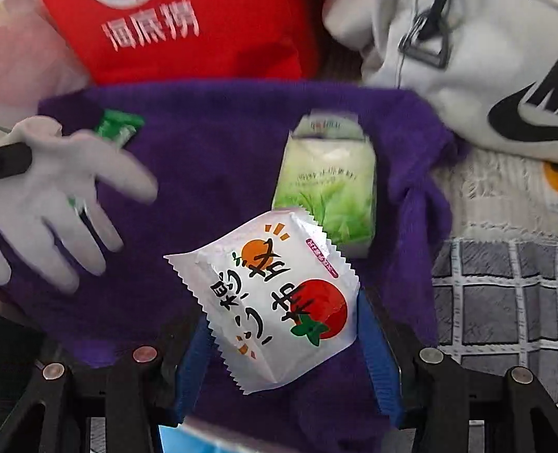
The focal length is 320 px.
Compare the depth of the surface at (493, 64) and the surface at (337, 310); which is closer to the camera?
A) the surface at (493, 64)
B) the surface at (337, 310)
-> B
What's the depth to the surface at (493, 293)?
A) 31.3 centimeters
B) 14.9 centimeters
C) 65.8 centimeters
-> B
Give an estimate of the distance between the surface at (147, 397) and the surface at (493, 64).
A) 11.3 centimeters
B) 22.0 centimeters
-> B
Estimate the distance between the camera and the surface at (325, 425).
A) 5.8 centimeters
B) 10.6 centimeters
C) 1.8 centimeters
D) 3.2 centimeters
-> B
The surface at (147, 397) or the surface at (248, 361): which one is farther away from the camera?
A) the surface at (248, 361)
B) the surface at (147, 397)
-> A
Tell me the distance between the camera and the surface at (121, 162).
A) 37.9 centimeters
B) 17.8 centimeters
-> B
